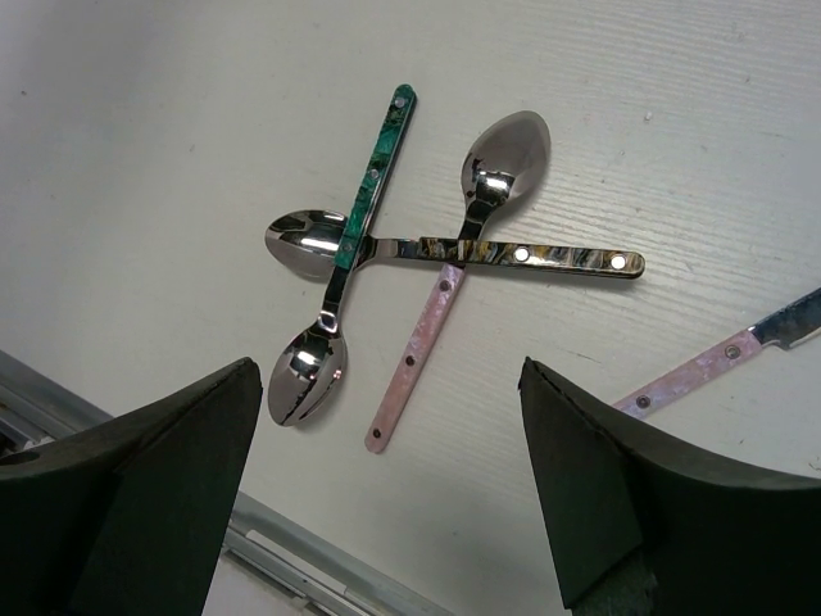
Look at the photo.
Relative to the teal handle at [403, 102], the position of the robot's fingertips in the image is lower.
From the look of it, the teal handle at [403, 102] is 11.6 in from the camera.
